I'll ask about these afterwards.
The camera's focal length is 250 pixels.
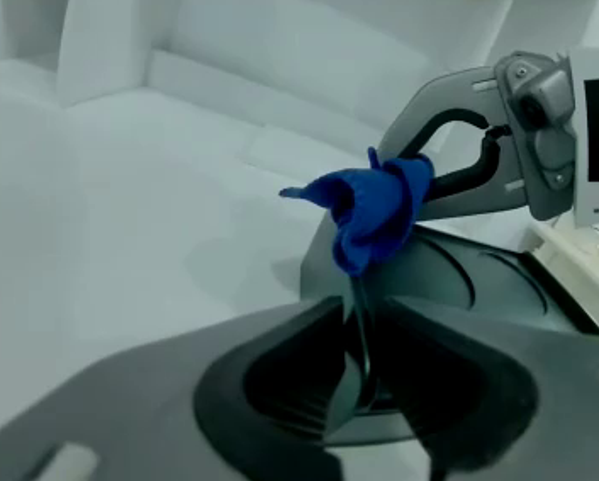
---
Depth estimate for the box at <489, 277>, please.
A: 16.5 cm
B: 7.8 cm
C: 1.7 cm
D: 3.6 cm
A

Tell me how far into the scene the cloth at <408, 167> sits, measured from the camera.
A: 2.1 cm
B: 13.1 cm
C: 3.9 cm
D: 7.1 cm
B

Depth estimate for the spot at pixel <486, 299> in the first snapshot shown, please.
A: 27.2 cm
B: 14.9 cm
B

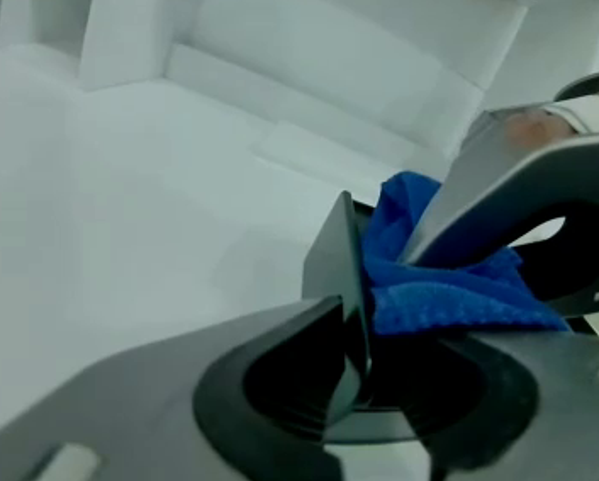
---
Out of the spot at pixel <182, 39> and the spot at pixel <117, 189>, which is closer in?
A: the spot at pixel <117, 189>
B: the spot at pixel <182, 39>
A

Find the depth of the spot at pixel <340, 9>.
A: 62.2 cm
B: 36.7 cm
B

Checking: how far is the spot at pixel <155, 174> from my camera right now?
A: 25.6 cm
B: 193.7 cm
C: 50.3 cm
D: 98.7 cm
A

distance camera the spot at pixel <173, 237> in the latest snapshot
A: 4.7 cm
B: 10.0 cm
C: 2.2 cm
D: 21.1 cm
D

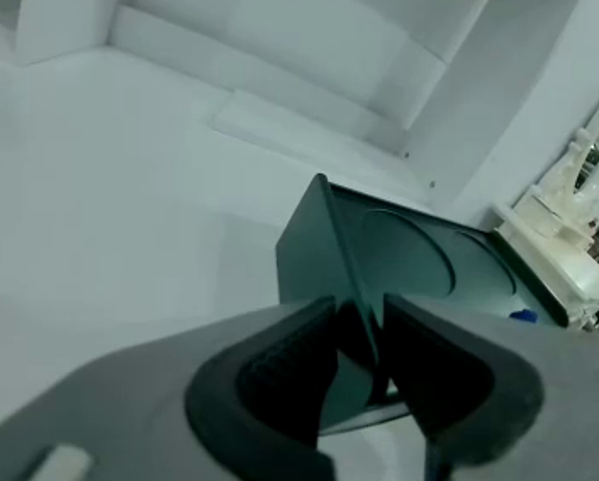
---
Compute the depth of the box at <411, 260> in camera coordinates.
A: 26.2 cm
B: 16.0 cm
B

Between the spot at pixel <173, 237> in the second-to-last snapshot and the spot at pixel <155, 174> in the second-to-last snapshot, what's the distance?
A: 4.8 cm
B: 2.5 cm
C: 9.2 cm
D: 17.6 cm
C

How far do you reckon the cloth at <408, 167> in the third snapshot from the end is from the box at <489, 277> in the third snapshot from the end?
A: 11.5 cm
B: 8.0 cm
A

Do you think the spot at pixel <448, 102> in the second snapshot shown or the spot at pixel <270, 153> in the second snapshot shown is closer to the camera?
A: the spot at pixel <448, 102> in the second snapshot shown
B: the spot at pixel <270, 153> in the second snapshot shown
B

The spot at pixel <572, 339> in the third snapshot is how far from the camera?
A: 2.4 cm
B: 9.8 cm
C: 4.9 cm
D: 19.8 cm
C

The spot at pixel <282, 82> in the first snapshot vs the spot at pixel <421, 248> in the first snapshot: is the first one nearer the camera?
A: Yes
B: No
B

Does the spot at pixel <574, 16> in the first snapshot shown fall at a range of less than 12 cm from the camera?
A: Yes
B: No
B

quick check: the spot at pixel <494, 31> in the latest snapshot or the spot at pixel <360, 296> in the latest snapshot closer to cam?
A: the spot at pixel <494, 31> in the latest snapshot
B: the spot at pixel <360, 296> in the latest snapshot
B

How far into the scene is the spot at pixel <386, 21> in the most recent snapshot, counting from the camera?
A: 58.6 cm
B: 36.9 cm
B

